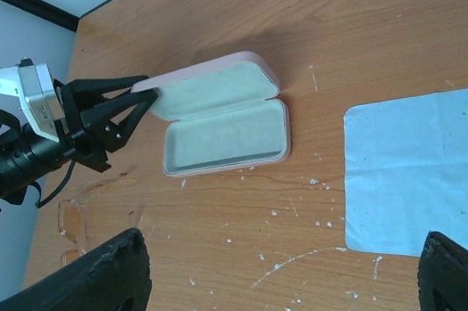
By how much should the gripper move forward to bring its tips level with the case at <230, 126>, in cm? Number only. 30.5
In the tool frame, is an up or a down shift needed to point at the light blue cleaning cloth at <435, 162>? down
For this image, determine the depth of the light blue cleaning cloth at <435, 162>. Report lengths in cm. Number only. 28.5
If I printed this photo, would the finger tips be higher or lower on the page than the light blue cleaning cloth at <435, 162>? lower
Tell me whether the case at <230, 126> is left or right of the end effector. left
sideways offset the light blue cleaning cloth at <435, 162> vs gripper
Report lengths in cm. right by 12.5
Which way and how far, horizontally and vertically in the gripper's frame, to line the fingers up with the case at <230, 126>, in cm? left by 6.2, down by 12.5
